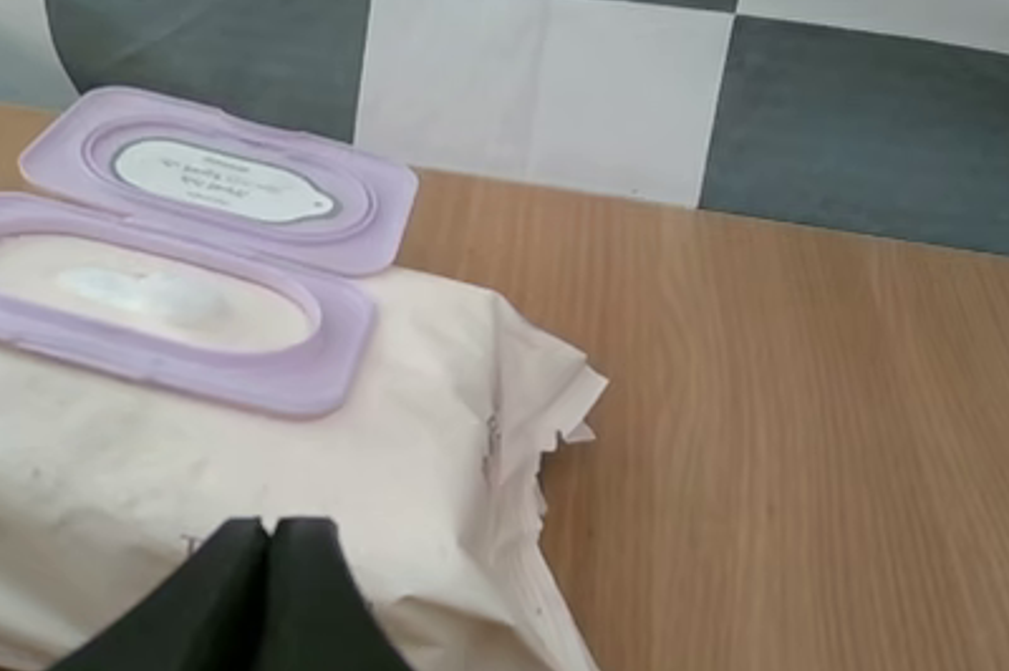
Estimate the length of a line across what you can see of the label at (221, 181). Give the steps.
Actual span ~ 6.7 cm
Edges: (116, 155), (334, 209)
Apparent span = sqrt((334 - 116)**2 + (209 - 155)**2) = 225 px
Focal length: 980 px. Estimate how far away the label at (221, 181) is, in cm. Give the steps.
Depth = focal length * actual span / apparent span = 980 * 6.7 / 225 = 29.2 cm
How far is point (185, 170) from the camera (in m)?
0.29
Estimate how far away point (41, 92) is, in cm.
49.1
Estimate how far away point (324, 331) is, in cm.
23.1
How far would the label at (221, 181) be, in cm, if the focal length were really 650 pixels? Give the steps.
Depth = focal length * actual span / apparent span = 650 * 6.7 / 225 = 19.4 cm
